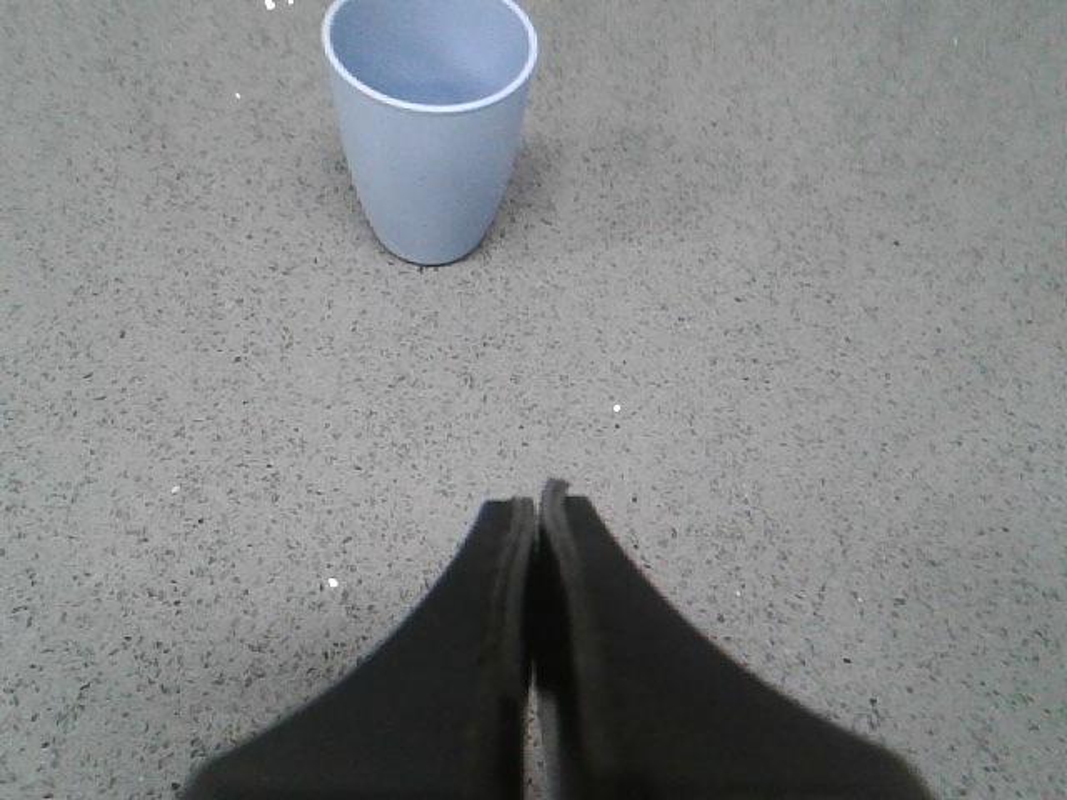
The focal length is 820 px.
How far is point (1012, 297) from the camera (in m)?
0.413
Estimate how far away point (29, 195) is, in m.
0.372
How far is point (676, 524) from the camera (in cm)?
33.0
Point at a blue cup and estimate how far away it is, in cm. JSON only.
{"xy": [430, 74], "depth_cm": 35.5}
